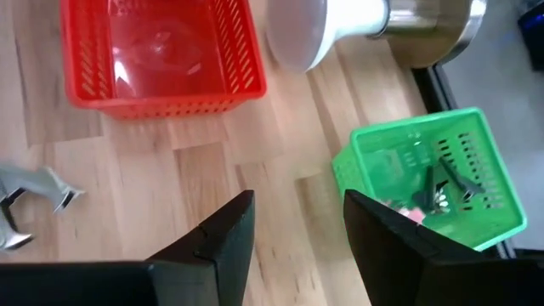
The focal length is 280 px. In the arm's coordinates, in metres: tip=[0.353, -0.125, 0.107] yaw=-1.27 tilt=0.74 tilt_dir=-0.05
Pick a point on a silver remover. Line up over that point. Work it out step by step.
Silver remover: at (36, 182)
Where the gripper would land: (245, 223)
Offset right in the image ≈ -0.130 m
Offset up in the image ≈ 0.016 m
Image right, in the arm's axes = (cos(yaw), sin(yaw)) = (cos(-1.27), sin(-1.27)) = (0.296, -0.955)
Image up, in the arm's axes = (-sin(yaw), cos(yaw)) = (0.955, 0.296)
Move = offset right · image right + offset up · image up = -0.130 · (0.296, -0.955) + 0.016 · (0.955, 0.296) = (-0.023, 0.129) m
Target = tip + move = (0.353, -0.125) + (-0.023, 0.129) = (0.330, 0.004) m
Distance to move = √((-0.023)² + 0.129²) = 0.131 m
Lined up to begin with (within 0.02 m)? 0.131 ≥ 0.02, so no
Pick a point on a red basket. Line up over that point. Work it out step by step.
Red basket: at (161, 51)
Where the gripper would land: (245, 223)
Offset right in the image ≈ -0.079 m
Offset up in the image ≈ 0.134 m
Image right, in the arm's axes = (cos(yaw), sin(yaw)) = (cos(-1.27), sin(-1.27)) = (0.296, -0.955)
Image up, in the arm's axes = (-sin(yaw), cos(yaw)) = (0.955, 0.296)
Move = offset right · image right + offset up · image up = -0.079 · (0.296, -0.955) + 0.134 · (0.955, 0.296) = (0.105, 0.115) m
Target = tip + move = (0.353, -0.125) + (0.105, 0.115) = (0.458, -0.010) m
Distance to move = √(0.105² + 0.115²) = 0.156 m
Lined up to begin with (within 0.02 m)? 0.156 ≥ 0.02, so no
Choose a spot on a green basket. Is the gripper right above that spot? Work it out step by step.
Green basket: at (426, 178)
Where the gripper would land: (245, 223)
Offset right in the image ≈ 0.188 m
Offset up in the image ≈ 0.052 m
Image right, in the arm's axes = (cos(yaw), sin(yaw)) = (cos(-1.27), sin(-1.27)) = (0.296, -0.955)
Image up, in the arm's axes = (-sin(yaw), cos(yaw)) = (0.955, 0.296)
Move = offset right · image right + offset up · image up = 0.188 · (0.296, -0.955) + 0.052 · (0.955, 0.296) = (0.105, -0.164) m
Target = tip + move = (0.353, -0.125) + (0.105, -0.164) = (0.458, -0.289) m
Distance to move = √(0.105² + (-0.164)²) = 0.195 m
Lined up (within 0.02 m)? 0.195 ≥ 0.02, so no
